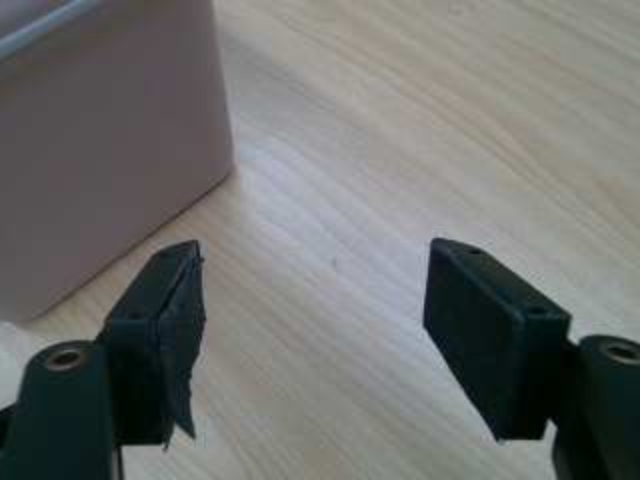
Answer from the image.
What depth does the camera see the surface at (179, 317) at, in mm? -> 80mm
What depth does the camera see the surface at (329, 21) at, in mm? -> 295mm
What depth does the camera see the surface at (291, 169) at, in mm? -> 244mm
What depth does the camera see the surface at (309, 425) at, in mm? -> 190mm
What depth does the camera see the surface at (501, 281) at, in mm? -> 84mm
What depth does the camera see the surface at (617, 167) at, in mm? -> 260mm
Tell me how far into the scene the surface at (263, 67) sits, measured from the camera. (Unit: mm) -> 274mm
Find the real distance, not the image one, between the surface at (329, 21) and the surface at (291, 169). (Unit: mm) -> 122mm
